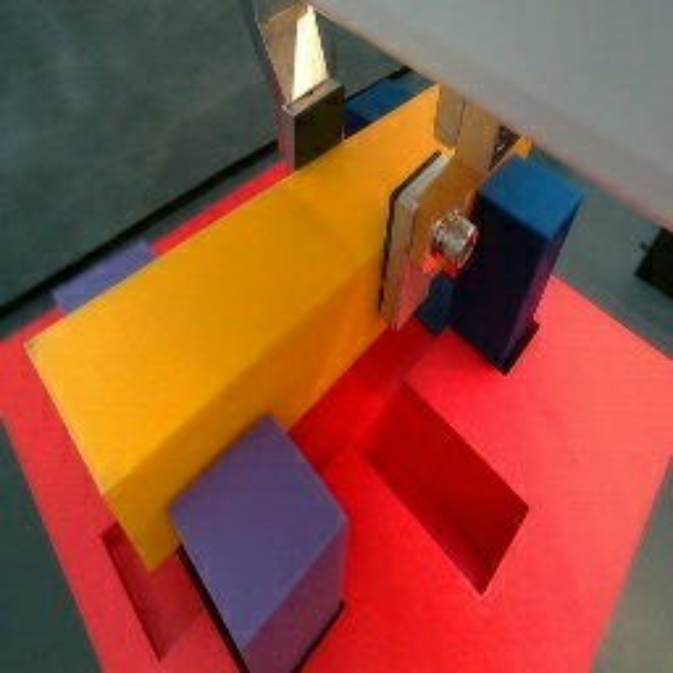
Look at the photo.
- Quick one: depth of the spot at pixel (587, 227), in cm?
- 32.5 cm.
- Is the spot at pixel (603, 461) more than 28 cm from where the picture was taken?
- Nope.
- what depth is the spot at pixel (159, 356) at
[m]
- 0.095 m.
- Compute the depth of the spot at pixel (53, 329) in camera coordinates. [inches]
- 3.8 in.
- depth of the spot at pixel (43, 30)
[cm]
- 27.3 cm.
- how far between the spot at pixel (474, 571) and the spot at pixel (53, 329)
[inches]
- 6.9 in.
